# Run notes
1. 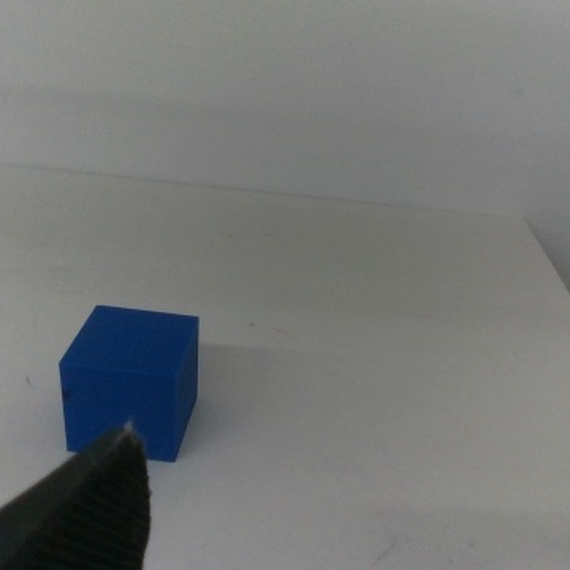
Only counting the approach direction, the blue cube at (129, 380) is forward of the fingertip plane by one hundred eighty-one millimetres.
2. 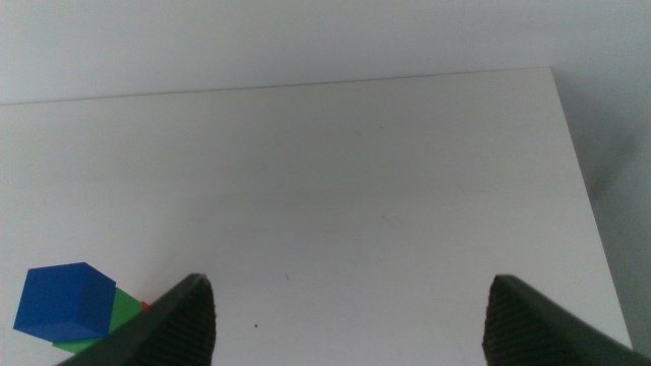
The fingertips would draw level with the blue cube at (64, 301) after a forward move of two hundred nine millimetres.
